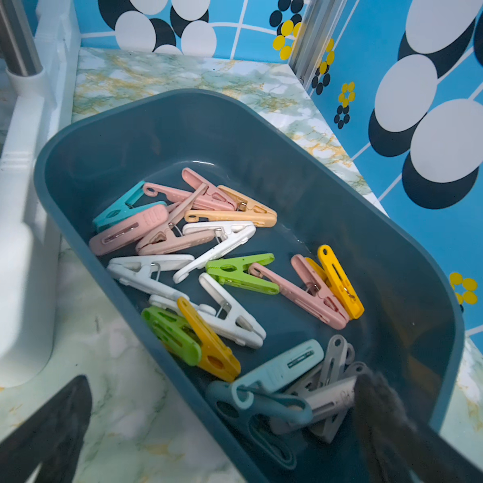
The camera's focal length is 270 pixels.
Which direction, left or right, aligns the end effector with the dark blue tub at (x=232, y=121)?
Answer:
Right.
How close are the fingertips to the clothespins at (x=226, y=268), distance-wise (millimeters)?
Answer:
111 mm.
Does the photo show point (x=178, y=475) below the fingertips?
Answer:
Yes.
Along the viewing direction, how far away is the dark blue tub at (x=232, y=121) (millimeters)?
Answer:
239 mm.
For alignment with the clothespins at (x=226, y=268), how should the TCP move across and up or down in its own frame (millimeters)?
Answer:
7 mm to the right; 23 mm down.
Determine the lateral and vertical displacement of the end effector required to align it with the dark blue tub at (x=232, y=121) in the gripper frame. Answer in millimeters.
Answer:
12 mm to the right; 66 mm up.
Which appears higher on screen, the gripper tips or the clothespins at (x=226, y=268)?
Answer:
The clothespins at (x=226, y=268).
